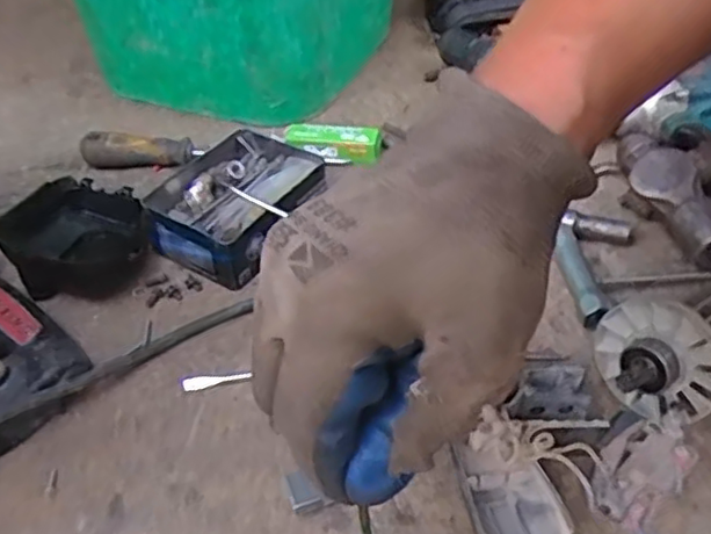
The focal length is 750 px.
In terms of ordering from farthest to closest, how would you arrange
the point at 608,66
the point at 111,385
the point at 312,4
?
1. the point at 312,4
2. the point at 111,385
3. the point at 608,66

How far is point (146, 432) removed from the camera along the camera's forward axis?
48.5 centimetres

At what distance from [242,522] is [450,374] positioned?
0.265 meters

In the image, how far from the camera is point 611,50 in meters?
0.255

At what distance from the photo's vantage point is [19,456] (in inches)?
18.57

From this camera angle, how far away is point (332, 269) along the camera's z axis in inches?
8.07

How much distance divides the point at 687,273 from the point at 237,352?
0.329 metres

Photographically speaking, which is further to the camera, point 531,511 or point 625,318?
point 625,318

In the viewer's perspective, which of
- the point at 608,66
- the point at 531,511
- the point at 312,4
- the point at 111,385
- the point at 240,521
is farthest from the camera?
the point at 312,4

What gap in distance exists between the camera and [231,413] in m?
0.491

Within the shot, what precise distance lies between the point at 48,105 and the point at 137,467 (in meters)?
0.488

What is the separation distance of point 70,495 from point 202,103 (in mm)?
419

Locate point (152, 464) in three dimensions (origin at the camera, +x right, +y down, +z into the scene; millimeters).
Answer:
(-128, 125, 468)

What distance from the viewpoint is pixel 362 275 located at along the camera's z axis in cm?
20.4

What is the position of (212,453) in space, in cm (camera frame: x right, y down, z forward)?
(-9.0, 11.7, 46.9)

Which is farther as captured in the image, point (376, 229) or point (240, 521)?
point (240, 521)

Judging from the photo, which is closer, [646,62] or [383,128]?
[646,62]

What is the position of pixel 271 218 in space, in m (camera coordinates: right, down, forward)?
(-0.063, -0.036, 0.563)

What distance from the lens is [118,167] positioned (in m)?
0.694

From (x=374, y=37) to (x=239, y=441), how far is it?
497 mm

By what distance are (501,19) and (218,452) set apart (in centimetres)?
56.2

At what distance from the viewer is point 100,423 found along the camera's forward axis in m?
0.494

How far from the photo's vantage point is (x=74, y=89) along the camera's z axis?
0.813 meters
